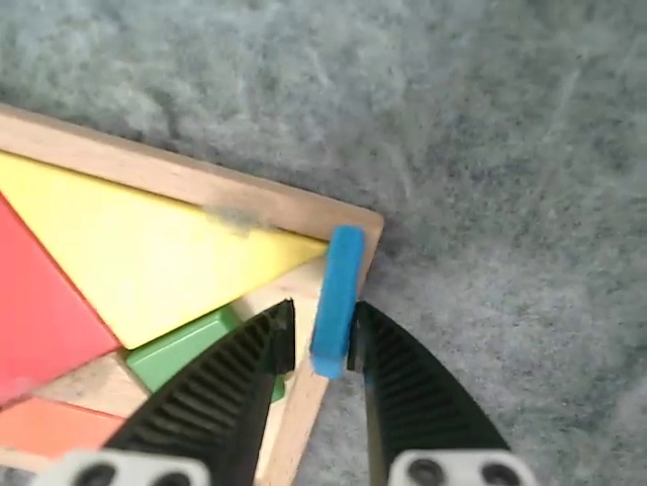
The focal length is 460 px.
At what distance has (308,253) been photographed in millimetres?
132

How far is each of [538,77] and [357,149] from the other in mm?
49

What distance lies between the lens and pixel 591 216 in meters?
0.131

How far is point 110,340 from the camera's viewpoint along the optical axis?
0.146m

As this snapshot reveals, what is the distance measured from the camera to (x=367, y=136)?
0.415 ft

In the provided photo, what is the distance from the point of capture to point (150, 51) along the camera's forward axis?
12.1 cm

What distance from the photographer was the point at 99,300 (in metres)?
0.142

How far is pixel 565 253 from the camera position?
0.444 feet

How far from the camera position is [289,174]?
0.132 m

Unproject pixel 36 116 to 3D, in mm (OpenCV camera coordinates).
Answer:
(-77, -33, 126)

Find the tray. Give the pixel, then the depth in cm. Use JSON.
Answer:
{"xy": [153, 167], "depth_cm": 12.5}

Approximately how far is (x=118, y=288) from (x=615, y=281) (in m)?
0.149

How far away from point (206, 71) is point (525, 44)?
82mm

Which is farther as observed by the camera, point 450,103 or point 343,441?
point 343,441

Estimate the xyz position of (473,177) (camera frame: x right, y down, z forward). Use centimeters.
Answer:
(4.3, -1.7, 12.9)

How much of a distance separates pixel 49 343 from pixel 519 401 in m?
0.155
